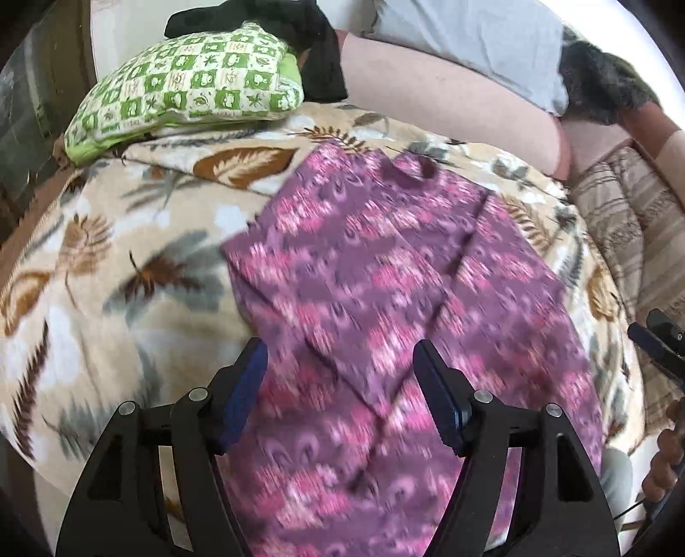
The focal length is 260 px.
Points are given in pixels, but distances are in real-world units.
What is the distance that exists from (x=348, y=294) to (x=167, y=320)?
0.574 ft

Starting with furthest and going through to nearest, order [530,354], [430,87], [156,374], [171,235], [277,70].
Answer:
[430,87] → [277,70] → [171,235] → [530,354] → [156,374]

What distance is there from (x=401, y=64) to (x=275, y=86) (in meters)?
0.303

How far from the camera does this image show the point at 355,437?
184 millimetres

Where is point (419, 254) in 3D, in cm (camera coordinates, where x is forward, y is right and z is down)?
(28.2, 8.9, -3.0)

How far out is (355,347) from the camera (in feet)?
0.711

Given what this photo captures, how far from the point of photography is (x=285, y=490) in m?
0.151

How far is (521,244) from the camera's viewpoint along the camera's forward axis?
0.341 m

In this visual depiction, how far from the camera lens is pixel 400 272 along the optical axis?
0.865 ft

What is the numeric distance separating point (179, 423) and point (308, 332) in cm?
15.2

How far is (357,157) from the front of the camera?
1.226 ft

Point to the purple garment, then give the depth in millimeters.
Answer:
(385, 300), 258 millimeters

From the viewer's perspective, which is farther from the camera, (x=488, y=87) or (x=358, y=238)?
(x=488, y=87)

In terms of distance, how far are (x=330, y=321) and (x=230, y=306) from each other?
0.320ft

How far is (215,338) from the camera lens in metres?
0.212

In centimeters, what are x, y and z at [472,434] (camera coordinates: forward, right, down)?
(6.1, 3.9, 4.5)

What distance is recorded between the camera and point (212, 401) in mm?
73
